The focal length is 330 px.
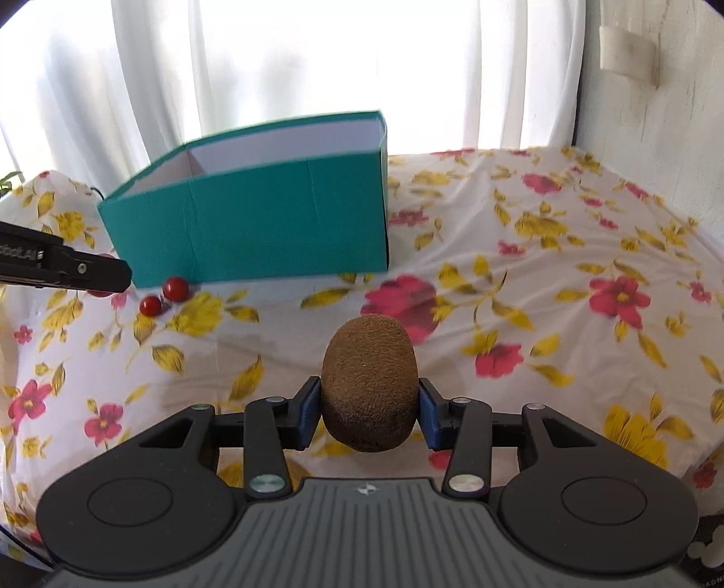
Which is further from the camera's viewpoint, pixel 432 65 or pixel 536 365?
pixel 432 65

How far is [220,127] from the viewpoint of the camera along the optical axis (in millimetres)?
477

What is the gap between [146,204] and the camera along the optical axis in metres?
0.248

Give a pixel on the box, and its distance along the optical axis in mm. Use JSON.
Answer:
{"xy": [253, 226], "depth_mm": 268}

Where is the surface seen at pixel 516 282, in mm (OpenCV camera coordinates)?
(130, -19, 275)

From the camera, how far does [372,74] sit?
1.525 feet

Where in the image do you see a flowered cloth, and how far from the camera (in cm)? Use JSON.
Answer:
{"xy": [543, 281], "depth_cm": 27.3}

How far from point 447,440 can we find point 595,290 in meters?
0.255

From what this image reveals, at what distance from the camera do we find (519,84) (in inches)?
18.92

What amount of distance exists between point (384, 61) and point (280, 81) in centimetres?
17.4

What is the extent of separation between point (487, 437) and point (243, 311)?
0.245 metres

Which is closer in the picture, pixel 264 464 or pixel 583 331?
pixel 264 464

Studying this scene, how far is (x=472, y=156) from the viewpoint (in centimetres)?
53.5

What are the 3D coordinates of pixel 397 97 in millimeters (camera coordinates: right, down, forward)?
(53, -354, 499)

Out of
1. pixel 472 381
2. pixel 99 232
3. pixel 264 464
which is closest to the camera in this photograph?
pixel 264 464

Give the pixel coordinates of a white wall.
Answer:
(656, 91)

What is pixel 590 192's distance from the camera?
0.422 meters

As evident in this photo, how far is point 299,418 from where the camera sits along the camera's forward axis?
92mm

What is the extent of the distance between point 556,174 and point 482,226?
10.52 inches

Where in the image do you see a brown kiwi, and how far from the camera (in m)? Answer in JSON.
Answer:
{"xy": [369, 382], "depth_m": 0.110}

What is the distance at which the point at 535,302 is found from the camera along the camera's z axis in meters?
0.255
